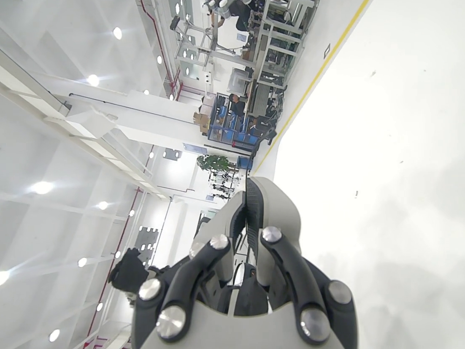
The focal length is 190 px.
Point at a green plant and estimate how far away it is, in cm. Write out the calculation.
Pixel: (212, 162)
Opposite edges: (197, 161), (230, 164)
Apparent size = √((230 - 197)² + (164 - 161)²) = 33 px
Real size ≈ 109.6 cm
Distance from the camera = focal length · real size / apparent size = 190 · 109.6 / 33 = 631.0 cm
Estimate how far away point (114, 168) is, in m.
5.963
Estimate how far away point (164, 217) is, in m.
7.349
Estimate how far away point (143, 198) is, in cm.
741.8
